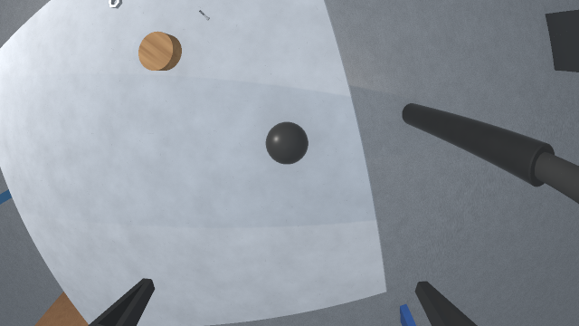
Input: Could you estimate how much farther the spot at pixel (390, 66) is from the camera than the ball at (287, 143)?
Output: around 65.8 cm
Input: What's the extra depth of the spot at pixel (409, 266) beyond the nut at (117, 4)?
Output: around 95.4 cm
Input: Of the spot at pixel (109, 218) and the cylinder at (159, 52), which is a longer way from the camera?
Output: the spot at pixel (109, 218)
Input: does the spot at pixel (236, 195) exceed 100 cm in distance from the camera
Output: nope
